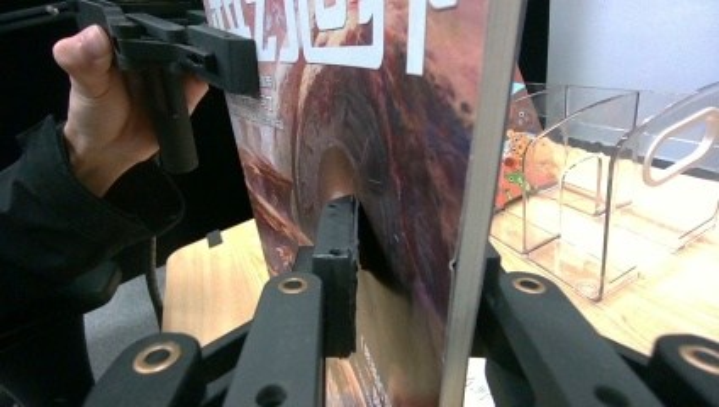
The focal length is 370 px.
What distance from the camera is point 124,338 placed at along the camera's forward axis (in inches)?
55.58

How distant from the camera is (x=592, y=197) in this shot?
0.423 metres

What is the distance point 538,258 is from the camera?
356 mm

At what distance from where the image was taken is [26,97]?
101.2 centimetres

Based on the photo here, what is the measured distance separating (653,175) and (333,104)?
0.277 meters

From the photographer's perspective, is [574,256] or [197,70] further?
[574,256]

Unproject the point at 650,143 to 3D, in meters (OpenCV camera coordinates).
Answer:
(0.197, -0.041, 0.247)

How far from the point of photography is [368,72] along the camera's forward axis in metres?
0.076

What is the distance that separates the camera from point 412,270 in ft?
0.254

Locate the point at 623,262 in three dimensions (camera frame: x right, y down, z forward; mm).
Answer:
(240, 53, 331)

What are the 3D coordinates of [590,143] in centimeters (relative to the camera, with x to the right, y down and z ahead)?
(21.7, -5.6, 34.2)

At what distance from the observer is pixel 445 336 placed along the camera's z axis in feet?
0.233

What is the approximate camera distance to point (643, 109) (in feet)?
1.108

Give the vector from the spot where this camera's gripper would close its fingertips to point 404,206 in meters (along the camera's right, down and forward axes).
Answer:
(0.001, -0.006, -0.037)

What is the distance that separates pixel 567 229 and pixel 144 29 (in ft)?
1.312

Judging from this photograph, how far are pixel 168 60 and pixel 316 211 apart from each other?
104 millimetres

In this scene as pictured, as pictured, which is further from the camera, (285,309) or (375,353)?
(375,353)

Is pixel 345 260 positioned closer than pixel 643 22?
Yes

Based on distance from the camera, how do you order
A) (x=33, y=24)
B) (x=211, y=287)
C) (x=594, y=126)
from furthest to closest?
1. (x=33, y=24)
2. (x=211, y=287)
3. (x=594, y=126)

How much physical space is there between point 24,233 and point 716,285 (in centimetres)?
52.2

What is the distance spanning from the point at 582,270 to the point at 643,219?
0.350 ft

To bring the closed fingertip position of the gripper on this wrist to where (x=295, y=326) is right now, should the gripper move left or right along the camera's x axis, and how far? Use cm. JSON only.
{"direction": "left", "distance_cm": 1.9}

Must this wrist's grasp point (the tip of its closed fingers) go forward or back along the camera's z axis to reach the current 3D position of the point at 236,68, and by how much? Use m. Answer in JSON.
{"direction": "forward", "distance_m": 0.044}

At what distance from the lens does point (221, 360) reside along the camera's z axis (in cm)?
6.5

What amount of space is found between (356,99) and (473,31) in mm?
37

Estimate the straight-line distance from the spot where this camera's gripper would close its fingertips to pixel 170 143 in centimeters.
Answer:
19.5

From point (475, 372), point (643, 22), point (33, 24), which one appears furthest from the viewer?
point (643, 22)
